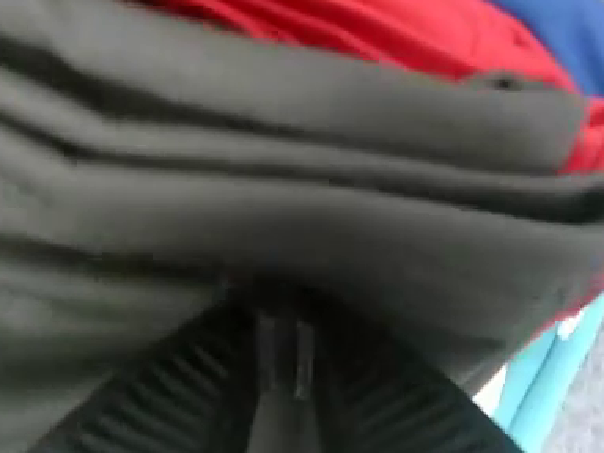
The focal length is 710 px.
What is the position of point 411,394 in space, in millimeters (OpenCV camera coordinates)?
(15, 24, 101)

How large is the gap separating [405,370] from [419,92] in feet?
0.141

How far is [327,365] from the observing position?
10.8cm

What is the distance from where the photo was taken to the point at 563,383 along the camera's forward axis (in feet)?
0.502

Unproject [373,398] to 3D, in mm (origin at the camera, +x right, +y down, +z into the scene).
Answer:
(10, 24, 100)

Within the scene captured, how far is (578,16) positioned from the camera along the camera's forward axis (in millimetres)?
119

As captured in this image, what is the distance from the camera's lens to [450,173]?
0.374 feet

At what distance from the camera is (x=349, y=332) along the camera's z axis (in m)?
0.117

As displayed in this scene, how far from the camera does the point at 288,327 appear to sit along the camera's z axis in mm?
120

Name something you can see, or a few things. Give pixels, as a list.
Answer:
- dark green shirt [142, 167]

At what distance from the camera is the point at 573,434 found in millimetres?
198

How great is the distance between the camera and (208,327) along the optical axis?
0.387 feet
